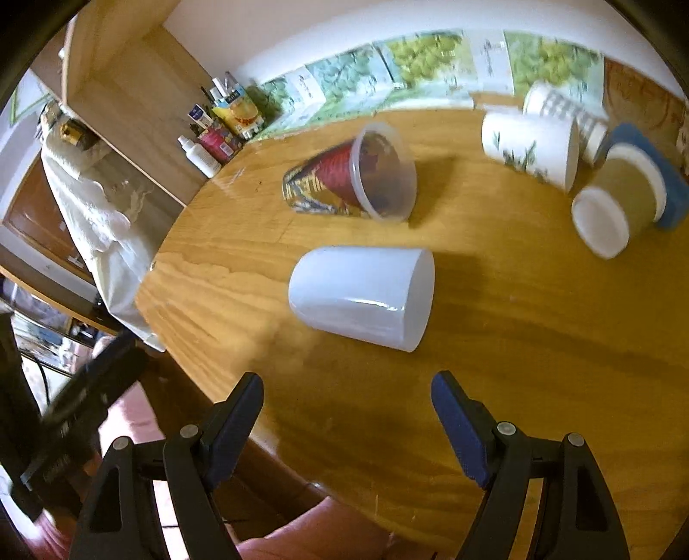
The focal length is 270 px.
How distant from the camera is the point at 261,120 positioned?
0.482 m

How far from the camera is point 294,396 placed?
20.1cm

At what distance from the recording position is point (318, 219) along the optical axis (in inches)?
10.72

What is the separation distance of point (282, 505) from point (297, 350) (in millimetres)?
990

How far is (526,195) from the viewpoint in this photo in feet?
0.593

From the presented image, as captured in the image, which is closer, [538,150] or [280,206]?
[538,150]

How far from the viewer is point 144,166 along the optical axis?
38.6 centimetres

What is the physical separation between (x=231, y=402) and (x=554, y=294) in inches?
7.93

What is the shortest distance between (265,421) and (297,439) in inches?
1.46

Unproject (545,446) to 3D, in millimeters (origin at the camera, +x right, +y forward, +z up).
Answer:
(66, 62, -48)

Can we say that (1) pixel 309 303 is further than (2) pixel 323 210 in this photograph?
No

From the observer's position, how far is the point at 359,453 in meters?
0.163

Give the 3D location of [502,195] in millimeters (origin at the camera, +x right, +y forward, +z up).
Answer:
(135, 192, 96)

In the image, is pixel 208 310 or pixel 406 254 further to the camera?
pixel 208 310

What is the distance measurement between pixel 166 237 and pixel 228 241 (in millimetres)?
307

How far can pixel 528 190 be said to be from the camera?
0.182 meters

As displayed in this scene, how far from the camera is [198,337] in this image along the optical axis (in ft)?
0.936

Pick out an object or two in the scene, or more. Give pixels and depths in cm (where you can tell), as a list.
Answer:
- white bamboo-print cup [530,149]: 14.8 cm
- wooden table [538,366]: 13.5 cm
- brown lidded cup [620,200]
- checked cup [564,112]
- plain white cup [362,297]: 14.8 cm
